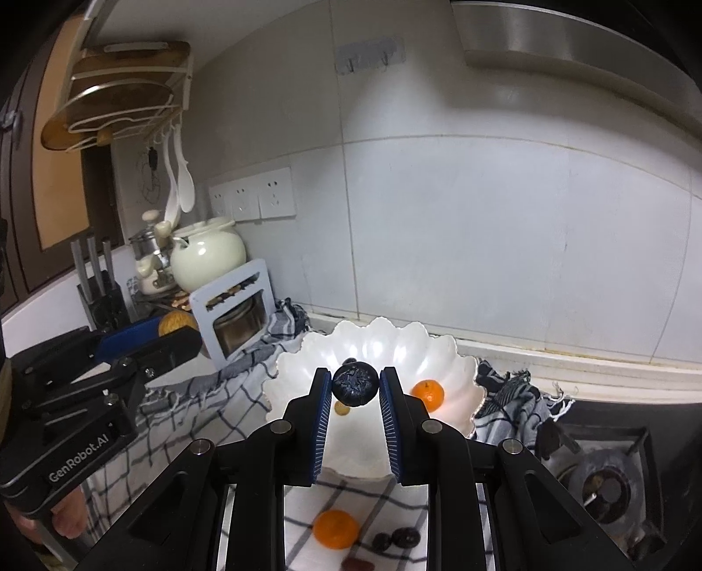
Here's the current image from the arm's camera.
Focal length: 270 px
- Let me know whether pixel (x=531, y=194) is farther from the camera than 16cm. True or false?
- true
- Based on this photo, what's the distance between pixel (x=215, y=224) and pixel (x=259, y=315)? Roughly is fine. Reply in plain English.
- I get 21cm.
- Report the depth value at pixel (x=412, y=174). Roughly is fine. Reply in plain English.
- It's 35cm away.
